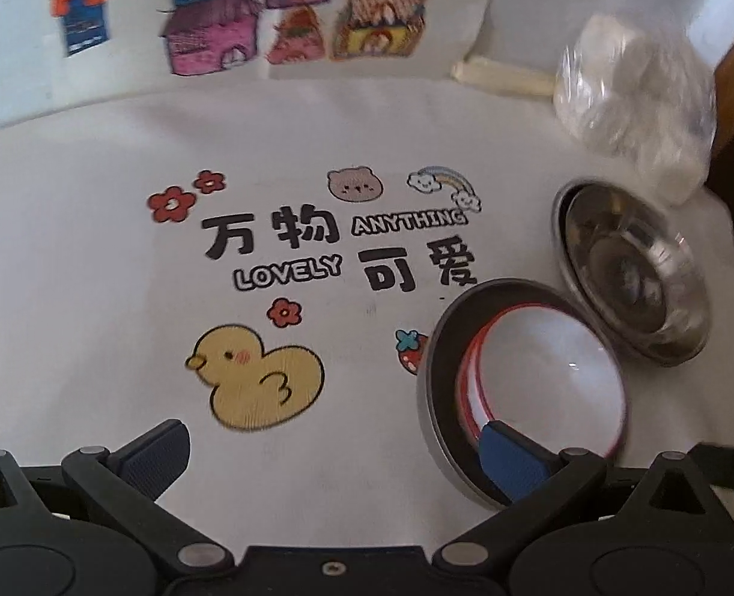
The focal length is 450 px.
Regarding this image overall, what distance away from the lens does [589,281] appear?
298 mm

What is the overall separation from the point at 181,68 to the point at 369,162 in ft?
0.574

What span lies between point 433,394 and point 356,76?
306 millimetres

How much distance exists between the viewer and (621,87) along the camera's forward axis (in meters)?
0.347

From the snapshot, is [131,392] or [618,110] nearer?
[131,392]

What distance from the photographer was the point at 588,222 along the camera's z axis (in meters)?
0.327

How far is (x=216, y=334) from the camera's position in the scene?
236 millimetres

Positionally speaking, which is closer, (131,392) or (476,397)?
(476,397)

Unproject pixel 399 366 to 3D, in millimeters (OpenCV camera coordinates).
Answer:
(18, 39, 253)

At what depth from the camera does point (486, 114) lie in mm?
393

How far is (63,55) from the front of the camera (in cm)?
24.7

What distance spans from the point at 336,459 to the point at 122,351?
0.425ft

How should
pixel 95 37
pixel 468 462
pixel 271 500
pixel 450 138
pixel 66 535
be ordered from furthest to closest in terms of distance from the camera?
pixel 450 138 > pixel 95 37 > pixel 271 500 > pixel 468 462 > pixel 66 535

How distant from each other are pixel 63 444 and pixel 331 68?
0.356m

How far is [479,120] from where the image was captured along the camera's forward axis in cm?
38.6

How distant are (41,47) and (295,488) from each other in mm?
353

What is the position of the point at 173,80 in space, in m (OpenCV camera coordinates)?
(-0.156, -0.183, 0.317)

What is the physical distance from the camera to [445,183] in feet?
1.092

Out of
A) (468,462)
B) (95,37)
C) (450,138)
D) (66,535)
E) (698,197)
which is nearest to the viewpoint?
(66,535)

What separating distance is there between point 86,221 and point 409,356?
22.2 centimetres

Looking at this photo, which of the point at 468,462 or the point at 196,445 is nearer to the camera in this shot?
the point at 468,462

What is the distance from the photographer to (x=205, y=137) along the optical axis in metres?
0.301

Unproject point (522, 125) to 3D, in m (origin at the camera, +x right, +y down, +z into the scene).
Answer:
(0.155, -0.169, 0.401)
